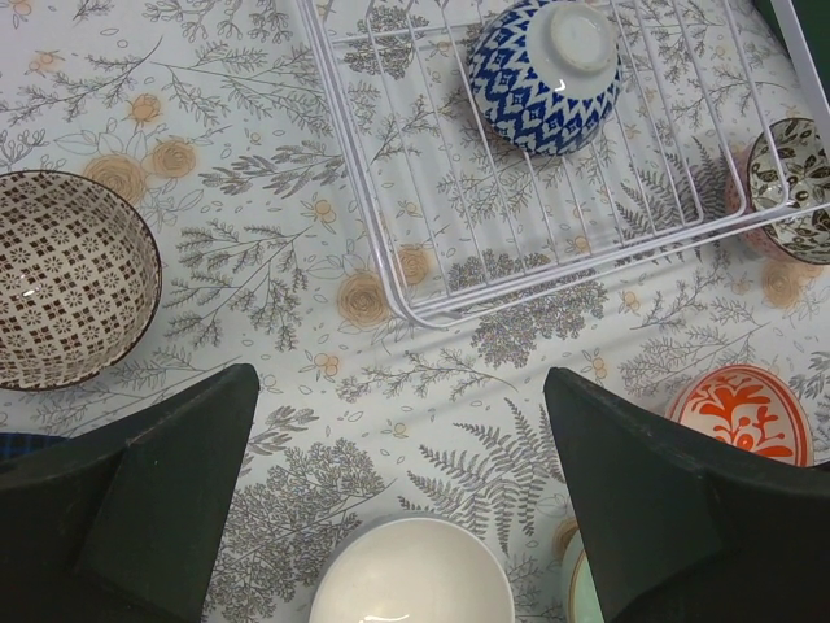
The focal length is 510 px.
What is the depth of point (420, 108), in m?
0.385
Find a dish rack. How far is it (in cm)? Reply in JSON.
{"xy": [483, 227], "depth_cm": 38.5}
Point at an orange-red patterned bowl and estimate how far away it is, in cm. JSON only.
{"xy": [739, 405], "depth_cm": 38.4}
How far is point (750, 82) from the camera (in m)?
0.424
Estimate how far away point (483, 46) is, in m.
0.354
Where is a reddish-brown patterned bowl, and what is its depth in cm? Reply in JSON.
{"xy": [79, 253], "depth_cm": 31.1}
